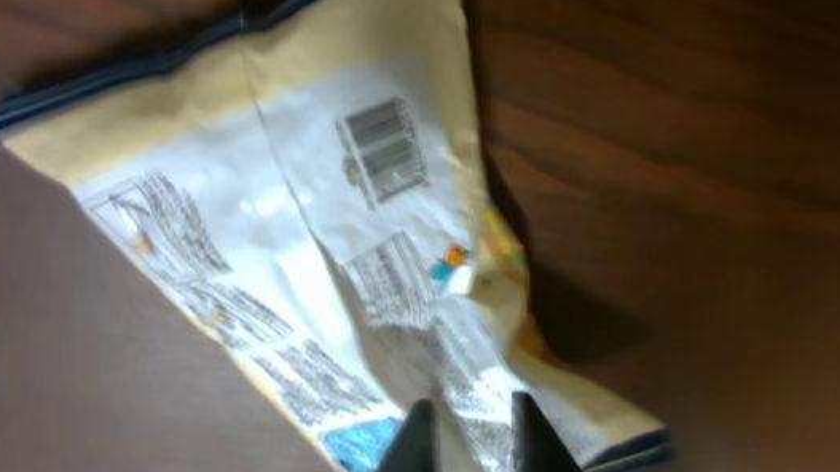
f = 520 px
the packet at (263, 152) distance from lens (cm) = 15.6
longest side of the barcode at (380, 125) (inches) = 1.1
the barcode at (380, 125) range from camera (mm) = 161
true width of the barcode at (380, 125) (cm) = 1.8
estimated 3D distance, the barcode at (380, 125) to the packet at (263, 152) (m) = 0.036
